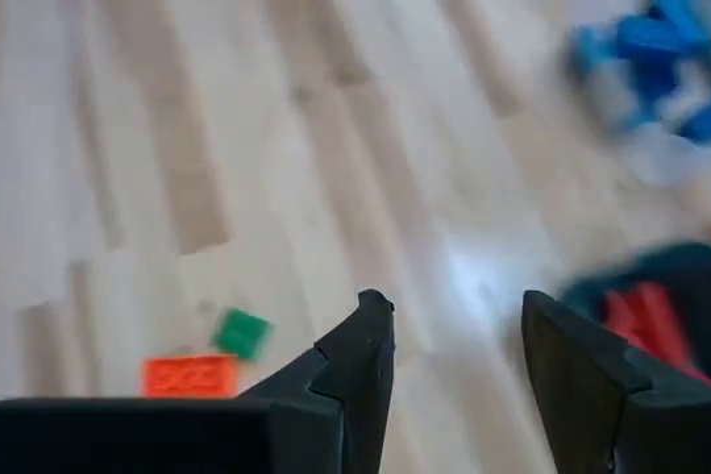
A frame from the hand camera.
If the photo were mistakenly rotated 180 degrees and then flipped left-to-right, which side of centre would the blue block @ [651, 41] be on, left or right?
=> Right
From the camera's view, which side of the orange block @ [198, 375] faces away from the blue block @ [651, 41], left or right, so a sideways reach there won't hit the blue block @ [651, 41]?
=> Left
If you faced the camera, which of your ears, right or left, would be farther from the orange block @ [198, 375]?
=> Left
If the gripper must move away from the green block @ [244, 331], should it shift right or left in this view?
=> Right
